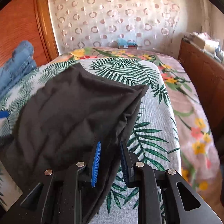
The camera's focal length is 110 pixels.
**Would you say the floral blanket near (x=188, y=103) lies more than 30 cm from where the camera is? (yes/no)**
yes

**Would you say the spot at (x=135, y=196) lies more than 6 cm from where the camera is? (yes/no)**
yes

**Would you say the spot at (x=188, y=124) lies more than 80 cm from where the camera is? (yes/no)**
no

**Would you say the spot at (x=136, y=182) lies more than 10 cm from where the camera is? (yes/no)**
no

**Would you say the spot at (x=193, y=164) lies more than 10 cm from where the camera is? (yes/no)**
yes

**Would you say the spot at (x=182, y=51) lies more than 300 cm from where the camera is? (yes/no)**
no

